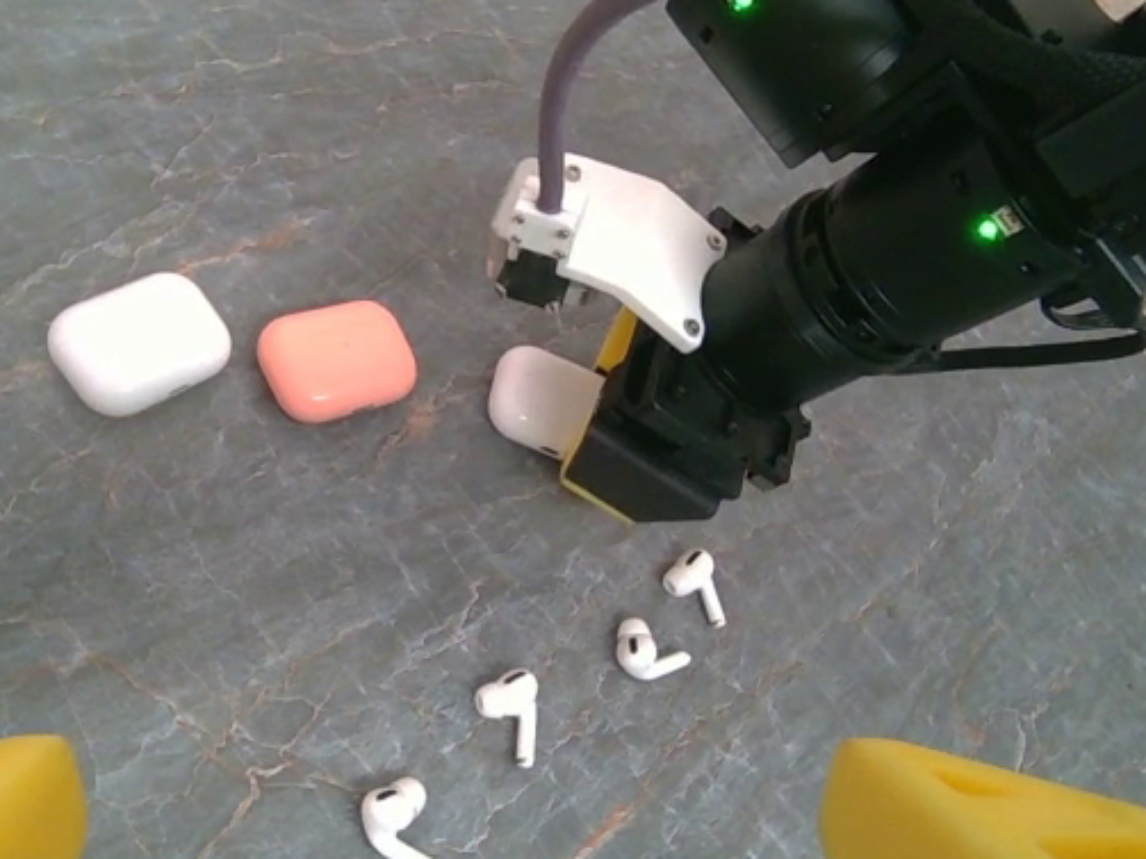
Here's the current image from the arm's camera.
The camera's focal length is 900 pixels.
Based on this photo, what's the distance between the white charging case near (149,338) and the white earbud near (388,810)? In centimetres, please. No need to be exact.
18 cm or so.
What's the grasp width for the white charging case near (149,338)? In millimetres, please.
Around 57 mm across.
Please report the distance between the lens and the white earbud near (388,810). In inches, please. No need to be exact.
About 11 in.
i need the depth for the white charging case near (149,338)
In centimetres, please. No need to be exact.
The camera is 32 cm from the white charging case near (149,338).
